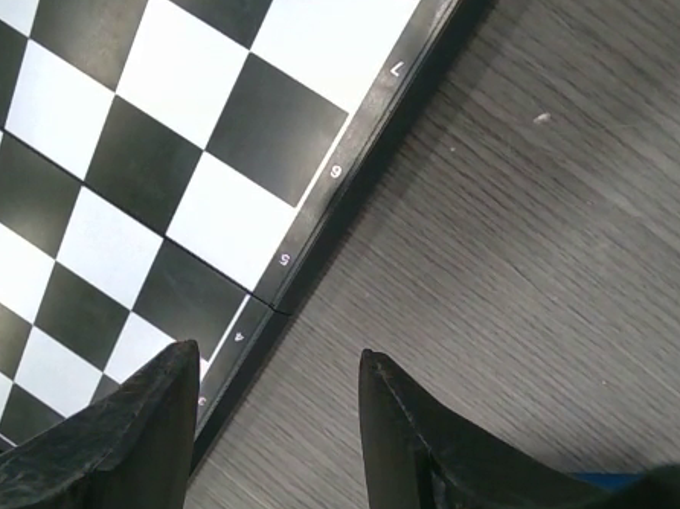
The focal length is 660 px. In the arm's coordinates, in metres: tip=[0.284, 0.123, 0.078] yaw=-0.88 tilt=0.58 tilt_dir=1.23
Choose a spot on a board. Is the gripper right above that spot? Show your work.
Board: at (16, 128)
Going straight down, the gripper lands at: (346, 263)
Offset right in the image: about -0.106 m
Offset up in the image: about 0.038 m
Image right, in the arm's axes = (cos(yaw), sin(yaw)) = (cos(-0.88), sin(-0.88)) = (0.637, -0.771)
Image up, in the arm's axes = (-sin(yaw), cos(yaw)) = (0.771, 0.637)
Move = offset right * image right + offset up * image up = -0.106 * (0.637, -0.771) + 0.038 * (0.771, 0.637) = (-0.038, 0.106) m
Target = tip + move = (0.284, 0.123) + (-0.038, 0.106) = (0.246, 0.229) m
Length of the move = sqrt((-0.038)^2 + 0.106^2) = 0.113 m
Lined up (within 0.02 m)? 0.113 >= 0.02, so no
